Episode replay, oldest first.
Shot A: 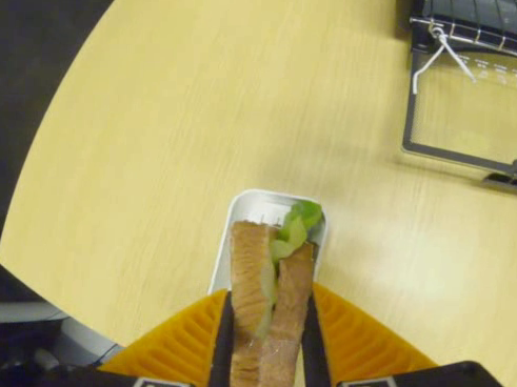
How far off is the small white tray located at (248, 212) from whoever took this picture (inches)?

9.7 inches

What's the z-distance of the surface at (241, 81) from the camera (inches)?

12.7 inches

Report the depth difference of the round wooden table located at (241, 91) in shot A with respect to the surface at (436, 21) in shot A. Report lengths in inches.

3.3 inches

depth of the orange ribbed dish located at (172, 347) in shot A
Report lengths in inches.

3.9 inches

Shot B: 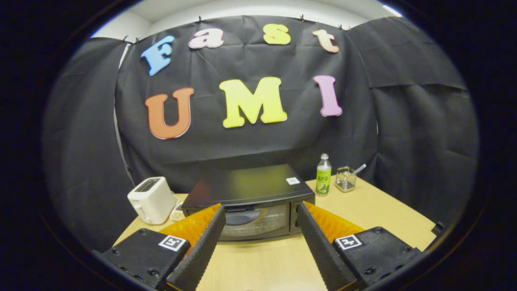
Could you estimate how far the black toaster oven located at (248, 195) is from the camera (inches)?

13.7 inches

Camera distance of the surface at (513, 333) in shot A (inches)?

7.9 inches

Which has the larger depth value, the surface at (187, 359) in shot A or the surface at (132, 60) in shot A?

the surface at (132, 60) in shot A

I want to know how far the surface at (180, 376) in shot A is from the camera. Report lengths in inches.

3.2 inches

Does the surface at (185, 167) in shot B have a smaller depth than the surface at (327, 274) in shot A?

no

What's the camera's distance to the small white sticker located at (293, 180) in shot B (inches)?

16.2 inches

